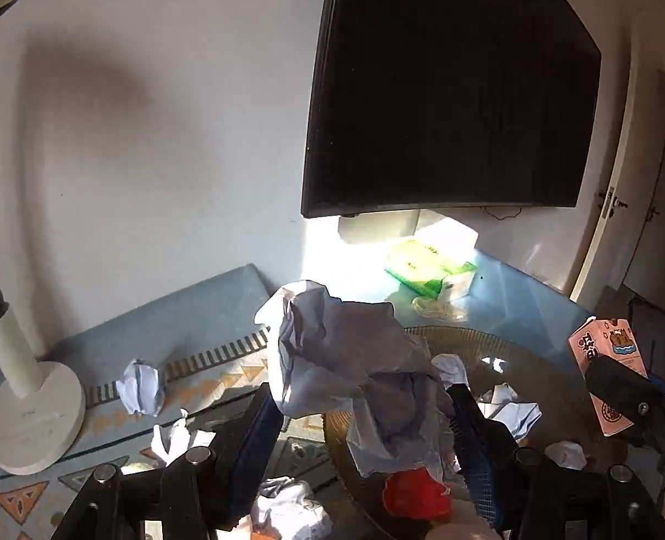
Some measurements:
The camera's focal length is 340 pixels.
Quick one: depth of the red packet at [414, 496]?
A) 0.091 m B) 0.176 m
B
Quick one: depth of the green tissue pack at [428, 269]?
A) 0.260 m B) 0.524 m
B
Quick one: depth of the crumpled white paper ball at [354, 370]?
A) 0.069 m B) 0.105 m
B
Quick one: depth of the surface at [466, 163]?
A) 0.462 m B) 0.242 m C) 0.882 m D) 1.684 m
A
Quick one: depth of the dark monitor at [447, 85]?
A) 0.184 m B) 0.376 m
B
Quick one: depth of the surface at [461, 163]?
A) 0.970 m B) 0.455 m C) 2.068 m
B
